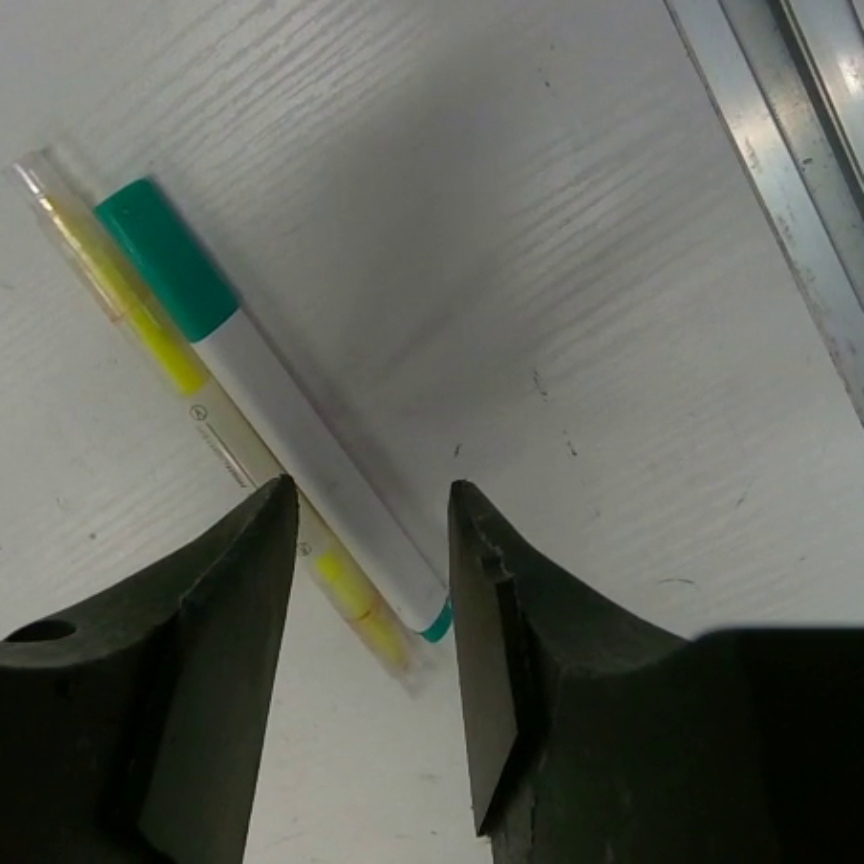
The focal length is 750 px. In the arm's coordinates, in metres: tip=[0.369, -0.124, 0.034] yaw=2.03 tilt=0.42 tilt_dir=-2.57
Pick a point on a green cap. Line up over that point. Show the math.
Green cap: at (169, 257)
Spot straight below the gripper: (378, 446)
Error right in the picture ≈ -0.039 m
Error up in the picture ≈ 0.045 m
Picture right, in the arm's axes = (cos(yaw), sin(yaw)) = (cos(2.03), sin(2.03)) = (-0.443, 0.896)
Picture up, in the arm's axes = (-sin(yaw), cos(yaw)) = (-0.896, -0.443)
Move = error right · picture right + error up · picture up = -0.039 · (-0.443, 0.896) + 0.045 · (-0.896, -0.443) = (-0.023, -0.055) m
Goal = tip + move = (0.369, -0.124) + (-0.023, -0.055) = (0.346, -0.179) m
Distance to move = √((-0.023)² + (-0.055)²) = 0.060 m
Lined up to begin with (within 0.02 m)? 0.060 ≥ 0.02, so no
